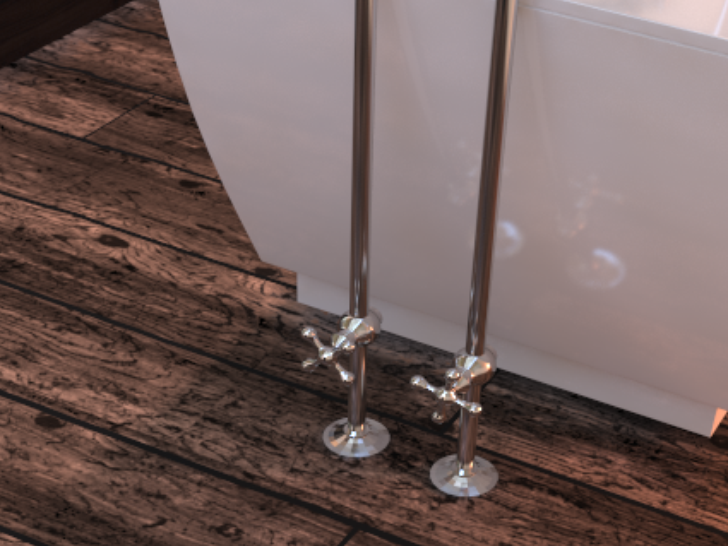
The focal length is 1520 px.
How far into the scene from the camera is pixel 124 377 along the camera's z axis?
2.08 m

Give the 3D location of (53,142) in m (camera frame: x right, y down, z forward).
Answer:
(-0.52, -0.22, 2.64)

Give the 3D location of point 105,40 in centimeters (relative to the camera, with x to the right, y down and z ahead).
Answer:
(-49, -44, 299)

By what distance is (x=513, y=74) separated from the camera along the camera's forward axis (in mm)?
1595

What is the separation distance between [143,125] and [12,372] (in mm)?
728

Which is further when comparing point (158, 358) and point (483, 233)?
point (158, 358)

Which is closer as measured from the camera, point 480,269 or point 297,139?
point 480,269

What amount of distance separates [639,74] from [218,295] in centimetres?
92

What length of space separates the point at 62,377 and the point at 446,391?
61cm

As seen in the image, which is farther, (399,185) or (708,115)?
(399,185)

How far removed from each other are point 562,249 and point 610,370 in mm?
247

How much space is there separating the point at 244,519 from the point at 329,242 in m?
0.39

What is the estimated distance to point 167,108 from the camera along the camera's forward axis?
2.75 metres

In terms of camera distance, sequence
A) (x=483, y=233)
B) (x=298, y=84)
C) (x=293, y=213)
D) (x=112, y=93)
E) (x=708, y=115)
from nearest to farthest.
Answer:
(x=708, y=115) < (x=483, y=233) < (x=298, y=84) < (x=293, y=213) < (x=112, y=93)

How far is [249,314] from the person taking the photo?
2212 millimetres

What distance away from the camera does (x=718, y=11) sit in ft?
4.87

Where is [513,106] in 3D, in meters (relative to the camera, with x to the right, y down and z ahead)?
(0.16, -0.18, 1.63)

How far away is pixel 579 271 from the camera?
1.78 metres

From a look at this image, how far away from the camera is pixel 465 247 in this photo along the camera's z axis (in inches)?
73.4

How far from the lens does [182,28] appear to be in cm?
181

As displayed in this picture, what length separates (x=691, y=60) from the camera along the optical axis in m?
1.46

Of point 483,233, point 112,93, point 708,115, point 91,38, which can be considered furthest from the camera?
point 91,38

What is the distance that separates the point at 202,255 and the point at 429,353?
42cm
